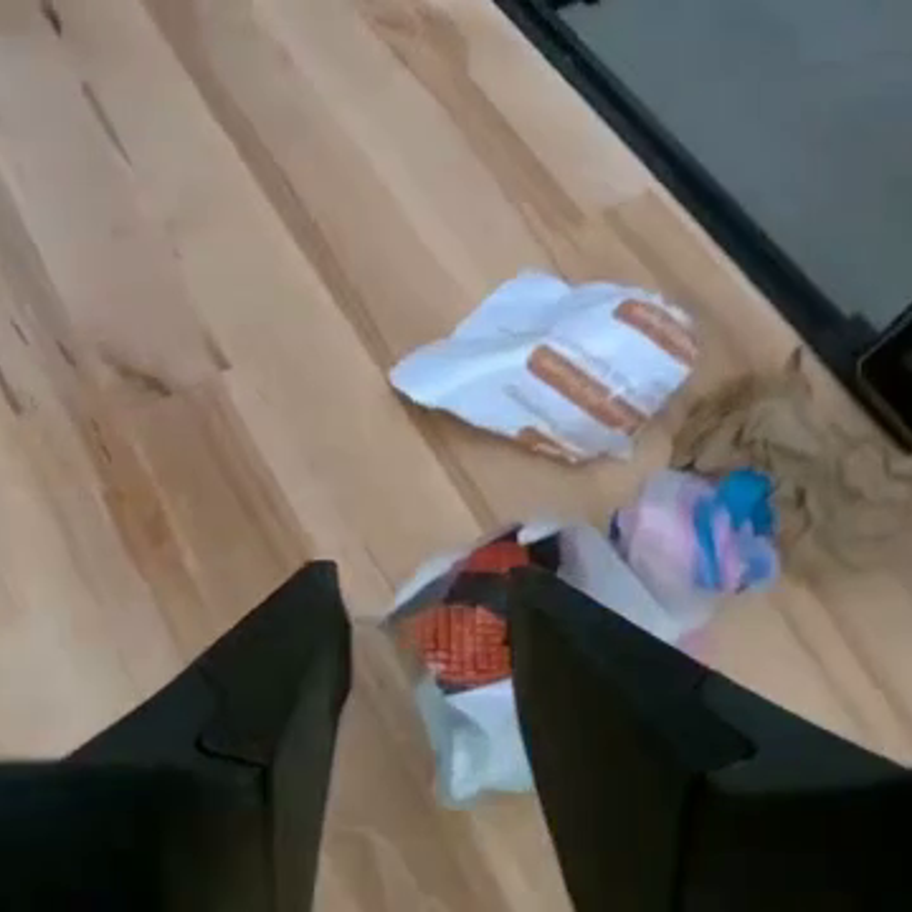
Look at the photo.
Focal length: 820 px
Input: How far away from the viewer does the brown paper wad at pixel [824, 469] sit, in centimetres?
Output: 23.9 centimetres
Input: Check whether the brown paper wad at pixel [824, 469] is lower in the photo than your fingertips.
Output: nope
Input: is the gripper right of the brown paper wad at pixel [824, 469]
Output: nope
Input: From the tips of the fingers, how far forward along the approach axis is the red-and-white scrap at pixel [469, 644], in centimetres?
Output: 8.7 centimetres
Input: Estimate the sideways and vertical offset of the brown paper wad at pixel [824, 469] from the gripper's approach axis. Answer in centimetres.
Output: right 12.5 centimetres and down 2.8 centimetres
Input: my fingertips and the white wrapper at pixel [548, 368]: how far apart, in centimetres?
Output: 17.0 centimetres
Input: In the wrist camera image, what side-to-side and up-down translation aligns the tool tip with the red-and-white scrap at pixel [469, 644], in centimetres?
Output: right 1.8 centimetres and down 6.1 centimetres
